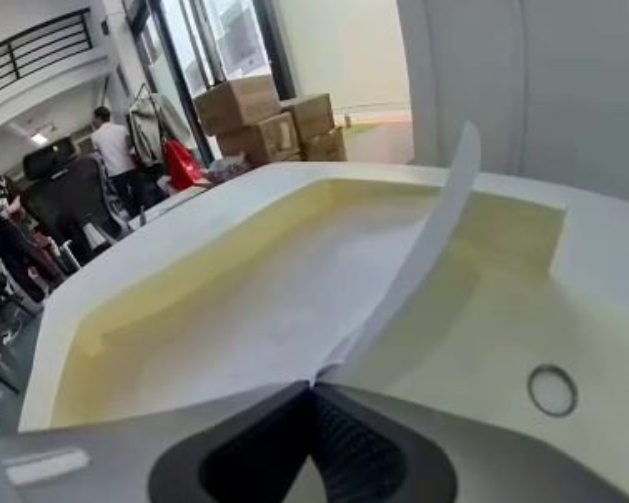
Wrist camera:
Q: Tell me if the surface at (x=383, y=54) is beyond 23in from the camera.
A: yes
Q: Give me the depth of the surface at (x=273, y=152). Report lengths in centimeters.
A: ~92.9cm
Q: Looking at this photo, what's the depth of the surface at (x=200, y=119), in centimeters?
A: ~89.0cm
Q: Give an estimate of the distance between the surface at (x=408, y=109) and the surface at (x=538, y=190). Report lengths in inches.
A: ~41.7in
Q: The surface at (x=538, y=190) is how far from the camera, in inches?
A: ~9.8in
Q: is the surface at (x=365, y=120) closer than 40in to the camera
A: no
